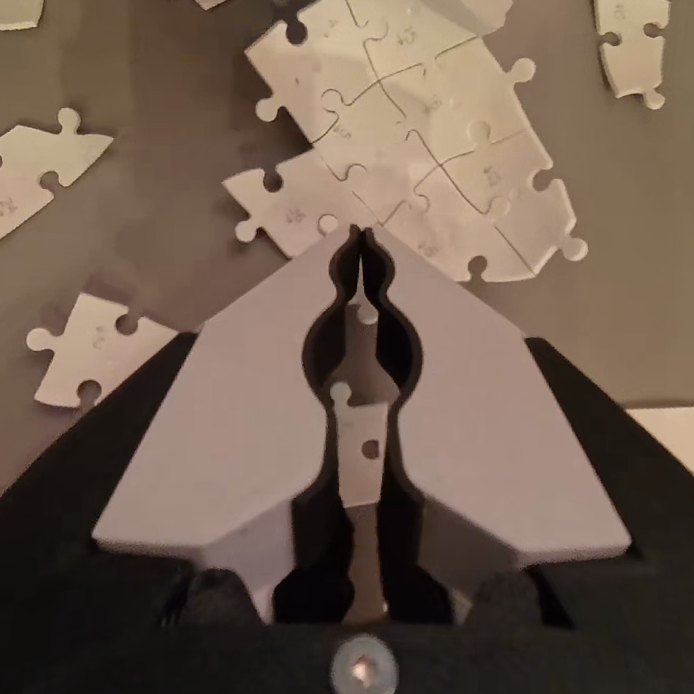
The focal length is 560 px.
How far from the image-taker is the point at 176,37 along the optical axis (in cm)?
15.3

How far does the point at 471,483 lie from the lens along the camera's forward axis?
7.3 cm

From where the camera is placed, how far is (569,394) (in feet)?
0.278

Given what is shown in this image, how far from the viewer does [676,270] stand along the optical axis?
165 mm

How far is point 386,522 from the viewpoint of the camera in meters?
0.156

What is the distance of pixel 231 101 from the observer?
0.155 meters

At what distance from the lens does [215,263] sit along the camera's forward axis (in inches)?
6.07

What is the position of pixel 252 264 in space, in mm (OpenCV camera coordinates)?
(-26, -24, 155)

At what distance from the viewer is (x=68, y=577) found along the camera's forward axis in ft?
0.211

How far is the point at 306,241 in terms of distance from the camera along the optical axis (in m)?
0.155
